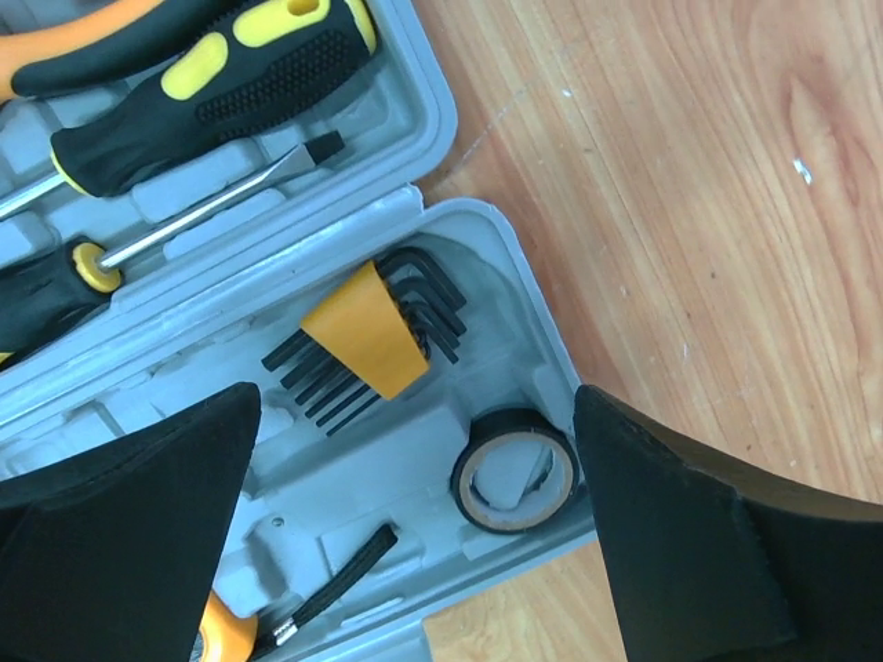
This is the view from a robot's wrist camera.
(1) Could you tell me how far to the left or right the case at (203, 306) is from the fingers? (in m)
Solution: Something like 0.06 meters to the left.
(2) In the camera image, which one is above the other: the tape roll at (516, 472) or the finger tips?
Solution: The finger tips appear above the tape roll at (516, 472) in the camera image.
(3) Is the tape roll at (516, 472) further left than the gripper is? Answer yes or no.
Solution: no
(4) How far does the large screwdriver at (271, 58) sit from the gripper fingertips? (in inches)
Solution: 4 inches, roughly.
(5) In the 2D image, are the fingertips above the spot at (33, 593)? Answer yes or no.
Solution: Yes.
